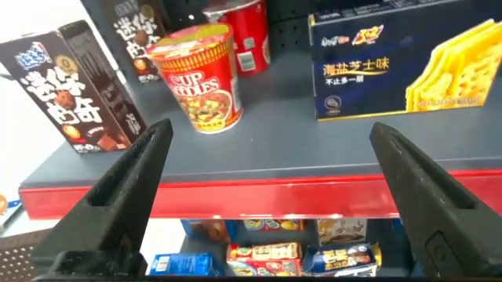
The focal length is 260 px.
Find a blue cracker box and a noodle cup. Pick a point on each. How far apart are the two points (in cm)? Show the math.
Blue cracker box: at (408, 66), depth: about 23.7 cm
Noodle cup: at (199, 74), depth: about 25.8 cm
Gap in the image plane: about 19.9 cm
Depth gap = 25.8 - 23.7 = 2.1 cm
Total distance = sqrt(gap in the image plane^2 + depth gap^2) = sqrt(19.9^2 + 2.1^2) = 20.0 cm
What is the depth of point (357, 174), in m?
0.230
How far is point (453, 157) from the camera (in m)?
0.217
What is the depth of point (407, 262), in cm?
54.8
